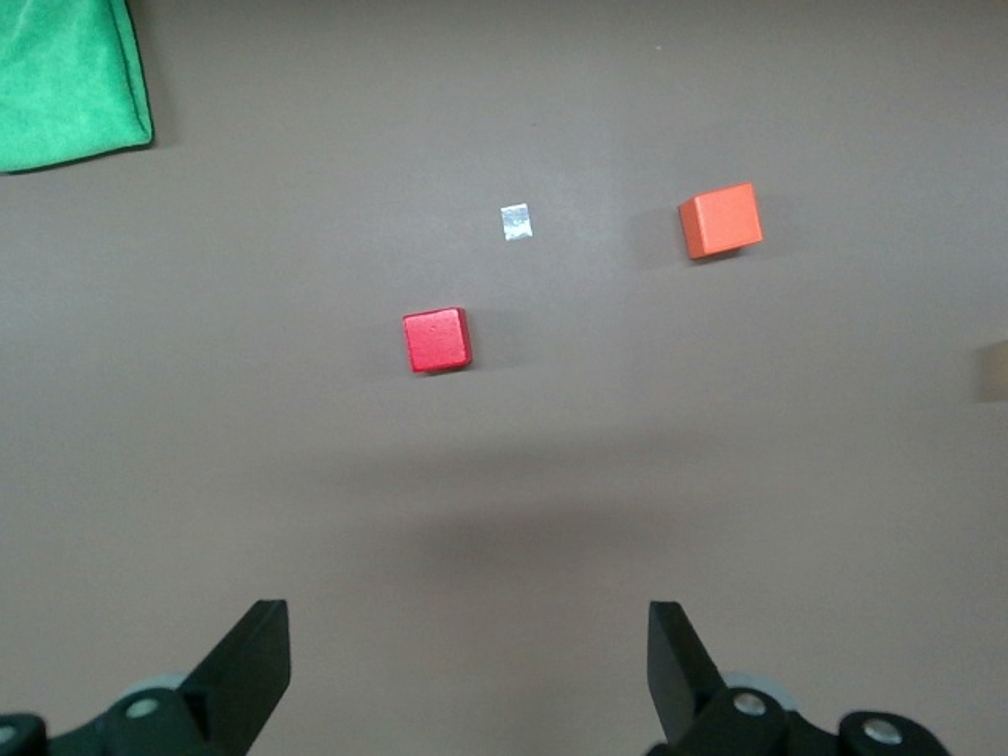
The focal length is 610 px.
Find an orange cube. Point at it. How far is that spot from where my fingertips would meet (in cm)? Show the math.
Where the fingertips would meet: at (470, 615), depth ≈ 16.4 cm
Orange cube: at (720, 221), depth ≈ 50.3 cm
Forward = object depth - fingertip depth = 50.3 - 16.4 = 33.9 cm
Right of the fingertips ≈ 18.5 cm
Down from the fingertips ≈ -19.8 cm
Total distance = sqrt(forward^2 + right^2 + down^2) = sqrt(33.9^2 + 18.5^2 + (-19.8)^2) = 43.4 cm
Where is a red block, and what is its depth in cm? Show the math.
Position in the image: (438, 340)
Edges: (407, 346), (468, 336)
Size in pixels = sqrt((468 - 407)^2 + (346 - 336)^2) = 62 px
True size ≈ 5.3 cm
Depth = focal length * true size / size in pixels = 610 * 5.3 / 62 = 52.1 cm
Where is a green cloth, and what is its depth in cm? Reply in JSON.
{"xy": [65, 79], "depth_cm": 51.6}
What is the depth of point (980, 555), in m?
0.58
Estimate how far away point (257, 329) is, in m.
0.57
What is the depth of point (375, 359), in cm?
57.0
